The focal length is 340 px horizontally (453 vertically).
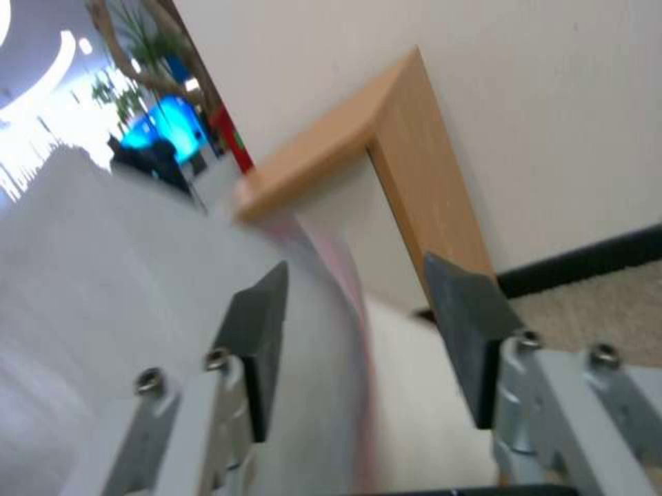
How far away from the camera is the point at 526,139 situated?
0.60 meters

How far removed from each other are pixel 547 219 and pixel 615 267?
14.2cm

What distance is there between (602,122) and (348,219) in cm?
49.0

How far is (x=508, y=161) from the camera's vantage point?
0.62 metres

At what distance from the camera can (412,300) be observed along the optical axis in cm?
39.0

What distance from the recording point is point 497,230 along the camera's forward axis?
0.69 meters

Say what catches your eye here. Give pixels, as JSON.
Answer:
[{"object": "pink rim strip", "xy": [341, 275]}]

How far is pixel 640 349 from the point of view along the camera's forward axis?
504mm

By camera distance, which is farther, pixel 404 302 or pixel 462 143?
pixel 462 143

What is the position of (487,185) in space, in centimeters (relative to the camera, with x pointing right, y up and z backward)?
(30.5, 9.5, -65.5)

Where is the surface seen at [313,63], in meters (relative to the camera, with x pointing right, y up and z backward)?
(-0.036, 0.278, -0.664)

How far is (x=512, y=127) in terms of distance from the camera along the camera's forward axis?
0.60m

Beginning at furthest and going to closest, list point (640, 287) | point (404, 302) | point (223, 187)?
point (223, 187), point (640, 287), point (404, 302)

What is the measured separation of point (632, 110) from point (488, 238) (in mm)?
272

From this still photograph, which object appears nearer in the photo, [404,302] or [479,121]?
[404,302]

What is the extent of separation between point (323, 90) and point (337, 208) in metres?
0.38

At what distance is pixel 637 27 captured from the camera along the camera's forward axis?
49.2cm

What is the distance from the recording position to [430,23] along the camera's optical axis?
572 mm
